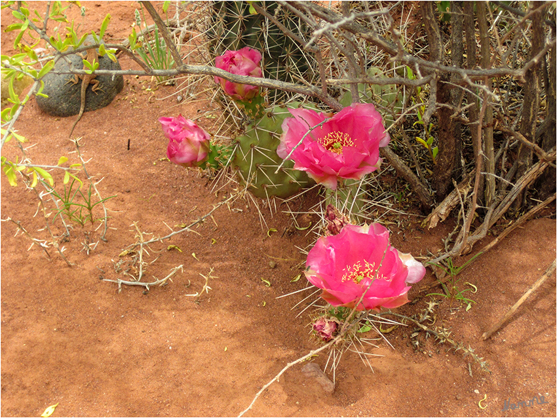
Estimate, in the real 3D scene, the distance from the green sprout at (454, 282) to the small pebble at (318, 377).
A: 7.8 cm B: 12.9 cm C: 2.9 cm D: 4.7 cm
B
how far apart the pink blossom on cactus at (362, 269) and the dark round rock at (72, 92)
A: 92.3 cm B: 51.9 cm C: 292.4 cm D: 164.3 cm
B
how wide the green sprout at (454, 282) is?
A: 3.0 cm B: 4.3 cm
B
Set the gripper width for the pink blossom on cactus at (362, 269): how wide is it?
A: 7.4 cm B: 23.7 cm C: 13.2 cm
A
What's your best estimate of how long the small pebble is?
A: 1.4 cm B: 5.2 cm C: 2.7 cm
C
